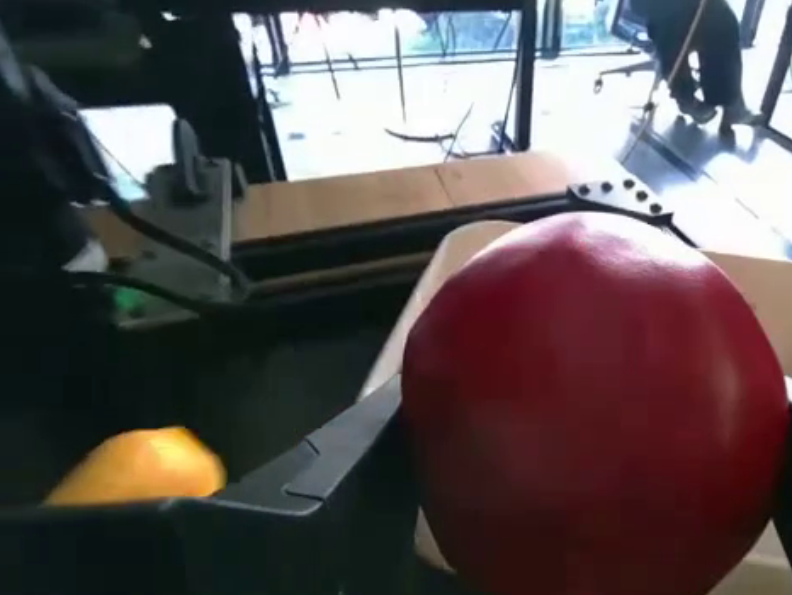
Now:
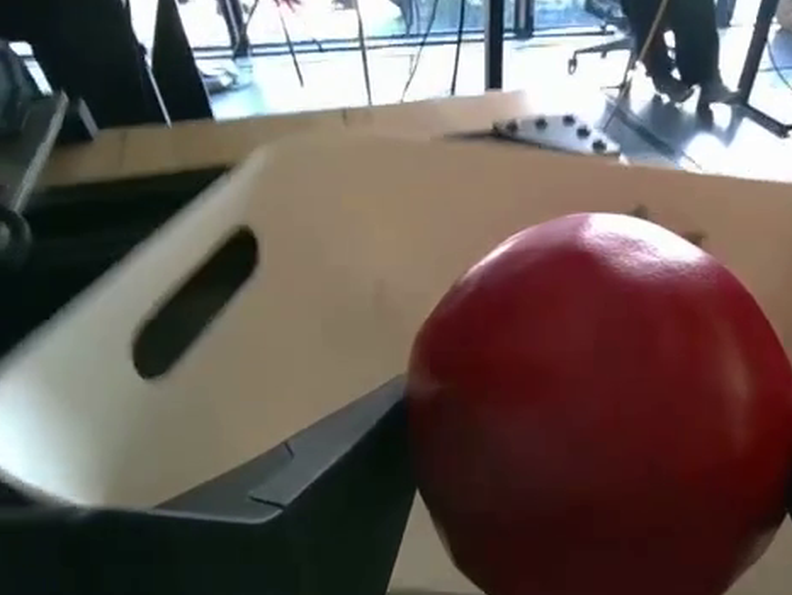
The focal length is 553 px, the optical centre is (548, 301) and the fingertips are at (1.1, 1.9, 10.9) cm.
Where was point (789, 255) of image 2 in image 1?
out of view
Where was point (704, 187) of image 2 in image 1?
[748, 268]
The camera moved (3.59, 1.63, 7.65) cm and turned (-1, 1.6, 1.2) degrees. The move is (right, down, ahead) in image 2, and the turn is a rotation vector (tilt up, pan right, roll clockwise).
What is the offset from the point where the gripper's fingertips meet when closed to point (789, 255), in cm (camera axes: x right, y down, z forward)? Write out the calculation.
Same point in image 1: out of view, so can't triangulate
Depth ≈ 18.0 cm
Right of the camera = (x - centre x) × depth / focal length = (789 - 548) × 18.0 / 553 = 7.8 cm
Down from the camera = (y - centre y) × depth / focal length = (255 - 301) × 18.0 / 553 = -1.5 cm
From the fingertips = (right, down, depth) - fingertips = (7.8, -1.5, 18.0) - (1.1, 1.9, 10.9) = (6.7, -3.4, 7.1) cm
Would closing now pinch that exact spot? no
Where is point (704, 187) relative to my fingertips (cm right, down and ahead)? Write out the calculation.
Same point in image 1: (748, 268)
Lens distortion: small
Corrected for the turn = (748, 268) rotated by (1, -1.6, -1.2) degrees = (730, 255)
Shift in y = 255 - 187 = 68 px
Pixels from centre = 255 - 301 = -46 px
Depth = (focal length × move down - pixels from centre × move ahead) / shift = (553 × 1.63 - (-46) × 7.65) / 68 = (901.39 - (-351.9)) / 68 = 1253.29 / 68 = 18.4 cm
Right of the camera = (x - centre x) × depth / focal length = (704 - 548) × 18.4 / 553 = 5.2 cm
Down from the camera = (y - centre y) × depth / focal length = (187 - 301) × 18.4 / 553 = -3.8 cm
From the fingertips = (right, down, depth) - fingertips = (5.2, -3.8, 18.4) - (1.1, 1.9, 10.9) = (4.1, -5.7, 7.5) cm
Would closing now pinch that exact spot? no
